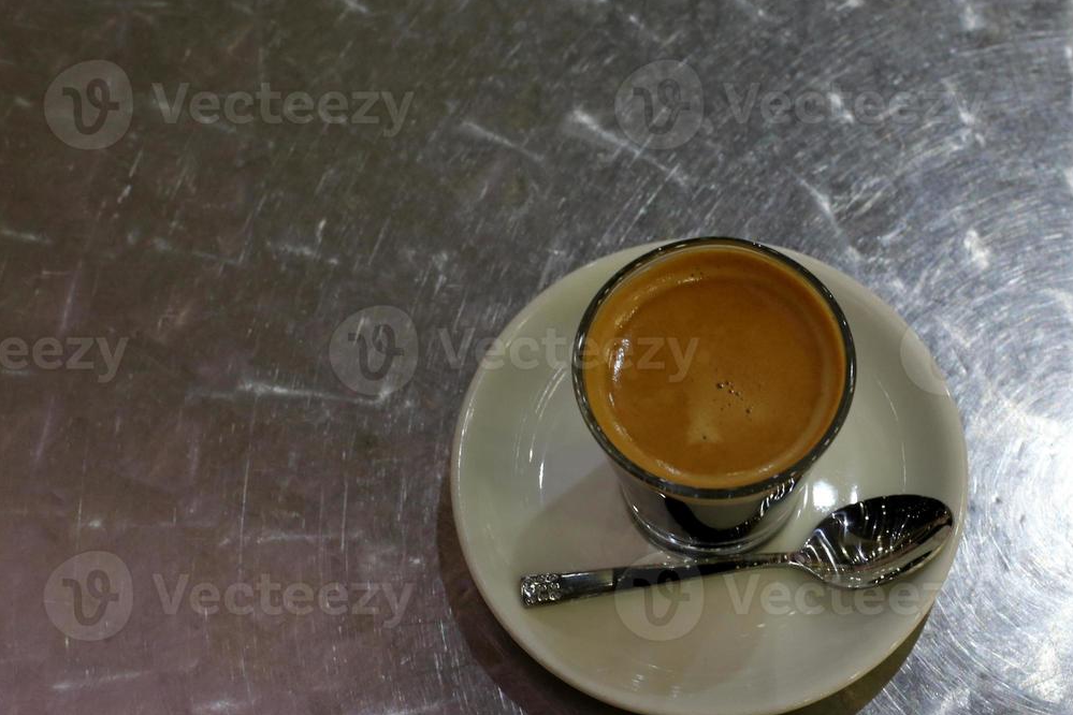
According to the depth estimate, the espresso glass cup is 14 inches from the camera.
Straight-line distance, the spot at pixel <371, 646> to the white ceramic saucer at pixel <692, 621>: 3 inches.
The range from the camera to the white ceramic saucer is 15 inches.
